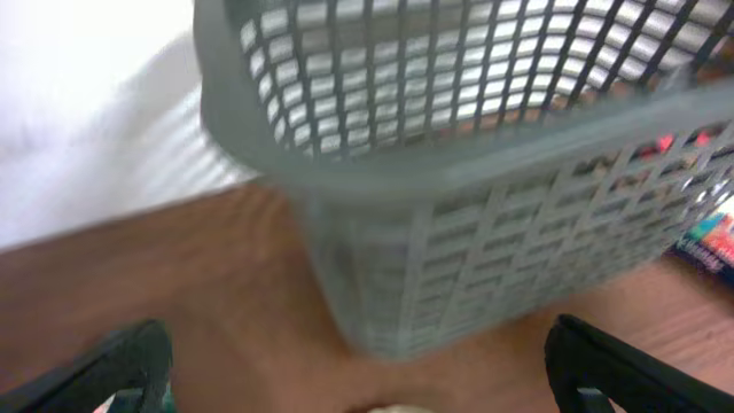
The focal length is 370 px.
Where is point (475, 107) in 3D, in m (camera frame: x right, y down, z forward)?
(0.131, -0.122, 0.454)

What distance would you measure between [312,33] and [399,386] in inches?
13.07

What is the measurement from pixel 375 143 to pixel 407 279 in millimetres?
277

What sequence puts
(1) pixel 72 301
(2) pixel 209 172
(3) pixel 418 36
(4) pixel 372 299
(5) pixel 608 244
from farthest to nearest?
(2) pixel 209 172, (1) pixel 72 301, (3) pixel 418 36, (5) pixel 608 244, (4) pixel 372 299

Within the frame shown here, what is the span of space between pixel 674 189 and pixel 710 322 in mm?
246

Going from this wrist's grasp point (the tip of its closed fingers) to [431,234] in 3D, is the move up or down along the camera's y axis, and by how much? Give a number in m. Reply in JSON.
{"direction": "up", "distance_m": 0.021}

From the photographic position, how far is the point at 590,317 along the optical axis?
37.7cm

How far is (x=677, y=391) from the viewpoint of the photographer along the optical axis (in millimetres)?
59

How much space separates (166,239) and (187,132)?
0.136 m

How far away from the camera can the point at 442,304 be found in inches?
9.42

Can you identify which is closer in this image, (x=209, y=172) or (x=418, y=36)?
(x=418, y=36)

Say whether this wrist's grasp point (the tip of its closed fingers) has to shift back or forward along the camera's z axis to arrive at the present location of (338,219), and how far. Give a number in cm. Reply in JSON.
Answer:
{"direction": "forward", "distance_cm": 5.7}

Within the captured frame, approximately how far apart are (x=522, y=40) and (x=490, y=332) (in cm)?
31.7

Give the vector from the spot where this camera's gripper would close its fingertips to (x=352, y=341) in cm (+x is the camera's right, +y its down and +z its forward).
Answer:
(-1.2, 8.2, 22.6)

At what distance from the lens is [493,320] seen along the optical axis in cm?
30.9

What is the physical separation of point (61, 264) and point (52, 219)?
63mm

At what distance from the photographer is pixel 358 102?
0.404 meters

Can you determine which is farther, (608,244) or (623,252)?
(623,252)

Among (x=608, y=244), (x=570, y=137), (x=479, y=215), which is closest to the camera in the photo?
(x=570, y=137)

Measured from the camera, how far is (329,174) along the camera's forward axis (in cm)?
11.3

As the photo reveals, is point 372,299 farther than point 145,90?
No

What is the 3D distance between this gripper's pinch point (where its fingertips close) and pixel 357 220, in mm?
63

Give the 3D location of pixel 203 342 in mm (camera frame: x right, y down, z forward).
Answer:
(-164, 135, 370)

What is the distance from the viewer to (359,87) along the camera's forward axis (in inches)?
15.49

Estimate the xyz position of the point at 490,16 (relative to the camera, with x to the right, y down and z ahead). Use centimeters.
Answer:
(12.7, -19.8, 38.3)

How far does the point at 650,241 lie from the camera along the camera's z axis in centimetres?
30.4

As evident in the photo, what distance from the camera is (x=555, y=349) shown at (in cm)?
9.2
